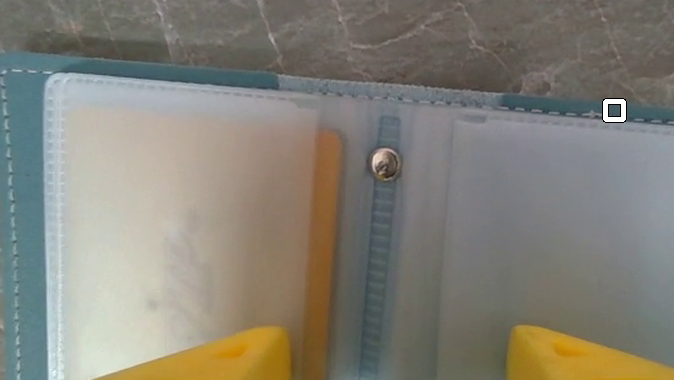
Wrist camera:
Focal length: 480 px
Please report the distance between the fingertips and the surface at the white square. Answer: 6.1 centimeters.
